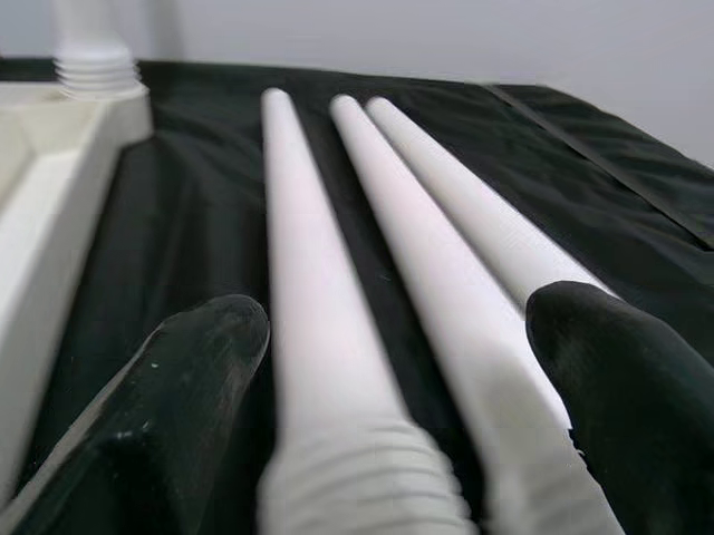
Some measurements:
Prompt: For this image, is the camera closer to pixel (678, 287) or not, when compared with pixel (341, 135)?
Response: yes

